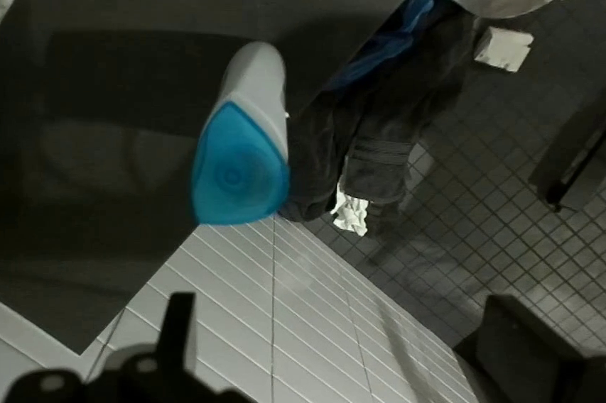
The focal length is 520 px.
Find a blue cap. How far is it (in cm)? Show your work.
Pixel: (240, 171)
Opposite edges: (240, 108), (240, 223)
Span in pixels = 223 - 108 = 115 px
Real span: about 4.4 cm
Distance = focal length * real span / span in pixels = 520 * 4.4 / 115 = 19.9 cm
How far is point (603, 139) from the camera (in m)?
1.28
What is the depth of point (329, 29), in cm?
36.8
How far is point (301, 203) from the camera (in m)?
1.39
